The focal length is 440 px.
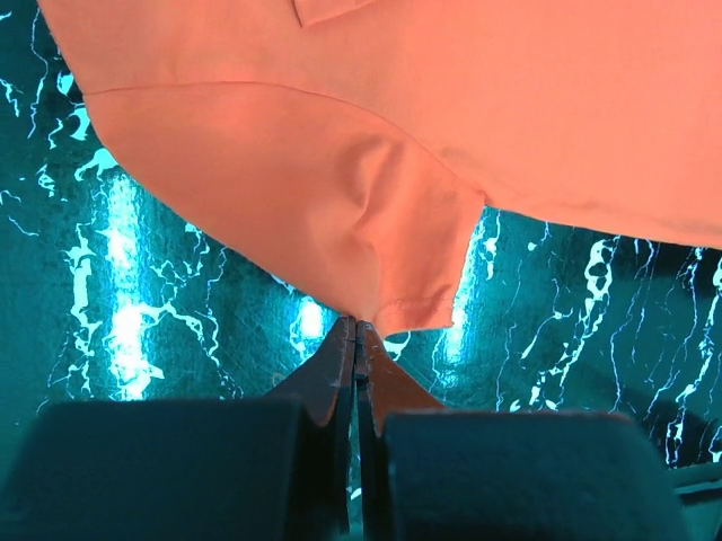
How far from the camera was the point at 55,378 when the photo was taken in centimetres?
21.7

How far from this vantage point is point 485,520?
2.9cm

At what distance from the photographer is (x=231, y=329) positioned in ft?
0.784

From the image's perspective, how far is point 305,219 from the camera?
21.0cm

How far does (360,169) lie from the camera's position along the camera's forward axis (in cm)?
22.5

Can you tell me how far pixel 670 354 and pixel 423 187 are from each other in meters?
0.268

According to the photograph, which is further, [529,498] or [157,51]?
[157,51]

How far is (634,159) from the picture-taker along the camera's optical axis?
0.954 ft

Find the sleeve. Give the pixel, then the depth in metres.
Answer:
[389, 254], 0.230 metres

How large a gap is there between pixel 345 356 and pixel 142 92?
0.159 metres

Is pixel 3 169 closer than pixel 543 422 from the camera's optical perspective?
No

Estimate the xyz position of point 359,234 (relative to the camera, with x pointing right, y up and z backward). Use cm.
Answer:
(-0.2, 2.0, -22.0)

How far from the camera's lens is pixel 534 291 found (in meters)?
0.295

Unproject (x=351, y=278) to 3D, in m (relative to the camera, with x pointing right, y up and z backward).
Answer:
(-0.006, -0.002, -0.215)

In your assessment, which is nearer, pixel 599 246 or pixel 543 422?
pixel 543 422

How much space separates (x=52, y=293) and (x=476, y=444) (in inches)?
9.29

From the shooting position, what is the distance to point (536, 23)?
0.809 ft

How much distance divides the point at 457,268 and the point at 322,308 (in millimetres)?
79
